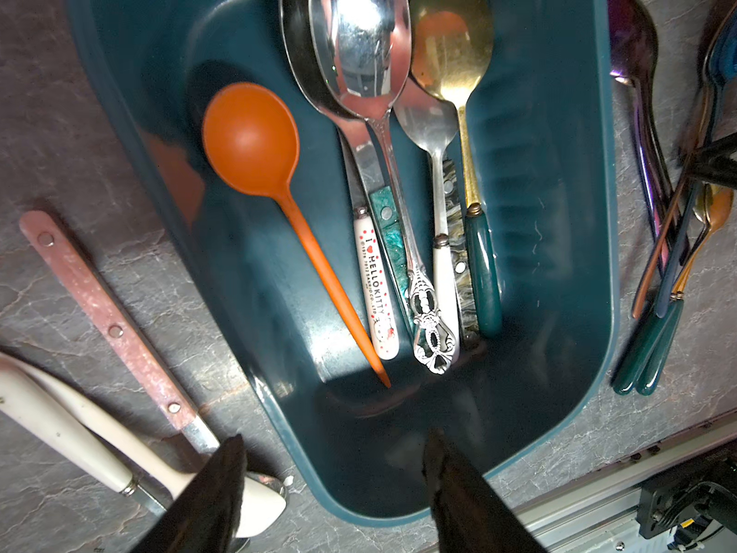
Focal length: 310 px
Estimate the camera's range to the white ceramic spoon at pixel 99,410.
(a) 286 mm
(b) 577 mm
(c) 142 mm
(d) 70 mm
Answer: c
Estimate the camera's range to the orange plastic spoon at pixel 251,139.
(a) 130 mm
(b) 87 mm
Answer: a
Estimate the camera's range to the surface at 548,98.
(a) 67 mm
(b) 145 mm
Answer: b
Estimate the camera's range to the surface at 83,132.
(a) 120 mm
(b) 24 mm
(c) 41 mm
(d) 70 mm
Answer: a
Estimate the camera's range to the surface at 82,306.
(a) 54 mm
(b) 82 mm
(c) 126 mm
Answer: c
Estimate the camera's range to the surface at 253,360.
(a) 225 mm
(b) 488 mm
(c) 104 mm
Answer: c
